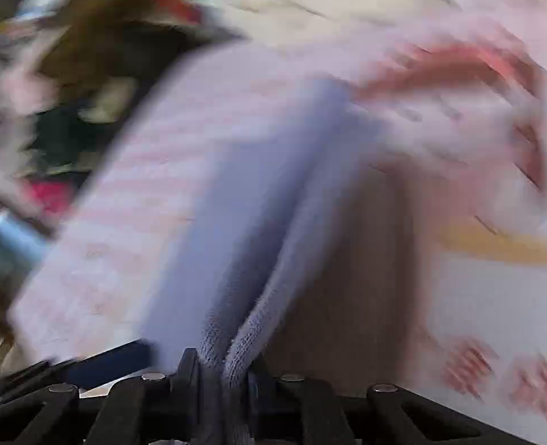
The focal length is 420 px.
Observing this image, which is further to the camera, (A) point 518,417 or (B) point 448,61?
(B) point 448,61

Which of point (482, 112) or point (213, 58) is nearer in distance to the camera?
point (482, 112)

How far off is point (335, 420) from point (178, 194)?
15.41 inches

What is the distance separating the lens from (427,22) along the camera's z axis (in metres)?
0.357

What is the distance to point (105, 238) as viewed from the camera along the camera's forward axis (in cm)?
49.9

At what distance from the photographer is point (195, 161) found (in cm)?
46.1

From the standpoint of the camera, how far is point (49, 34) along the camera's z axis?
750 millimetres

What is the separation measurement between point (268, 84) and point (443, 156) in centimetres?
26.1

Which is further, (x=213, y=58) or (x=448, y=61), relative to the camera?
(x=213, y=58)

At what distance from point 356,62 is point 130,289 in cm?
31.3

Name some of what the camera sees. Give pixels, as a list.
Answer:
- purple garment (232, 221)

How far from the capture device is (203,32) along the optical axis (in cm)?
76.8

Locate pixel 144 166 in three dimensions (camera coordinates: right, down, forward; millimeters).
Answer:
(-170, -77, 546)

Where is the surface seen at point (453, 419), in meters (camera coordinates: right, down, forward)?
(0.038, 0.038, 0.074)

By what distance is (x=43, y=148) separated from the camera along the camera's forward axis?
0.780 m

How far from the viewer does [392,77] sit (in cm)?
34.0

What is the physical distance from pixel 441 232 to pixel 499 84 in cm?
12.9

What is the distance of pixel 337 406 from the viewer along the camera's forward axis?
81 millimetres
